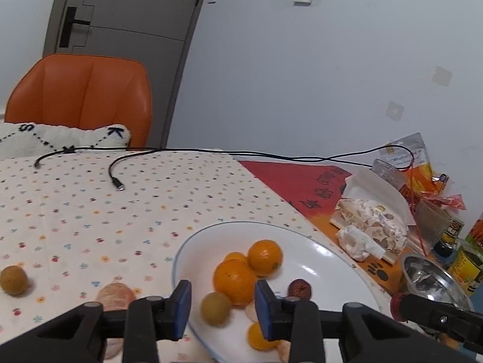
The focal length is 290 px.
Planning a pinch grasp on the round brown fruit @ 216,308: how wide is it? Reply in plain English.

Just about 25mm.

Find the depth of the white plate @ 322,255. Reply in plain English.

It's roughly 316mm from the lens.

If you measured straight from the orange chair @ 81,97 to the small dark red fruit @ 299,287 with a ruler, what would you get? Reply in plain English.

~836mm

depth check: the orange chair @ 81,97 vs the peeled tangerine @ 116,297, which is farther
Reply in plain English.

I think the orange chair.

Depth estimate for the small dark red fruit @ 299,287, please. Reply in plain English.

About 269mm.

